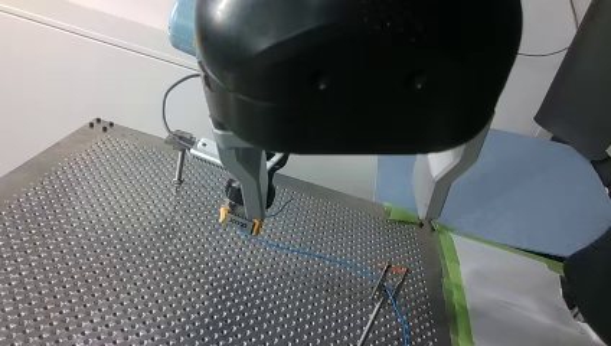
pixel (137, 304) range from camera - 599 millimeters.
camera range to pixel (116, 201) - 772 millimeters.
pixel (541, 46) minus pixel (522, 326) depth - 523 millimeters.
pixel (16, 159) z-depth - 1619 millimeters.
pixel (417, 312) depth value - 745 millimeters.
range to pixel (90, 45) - 1373 millimeters.
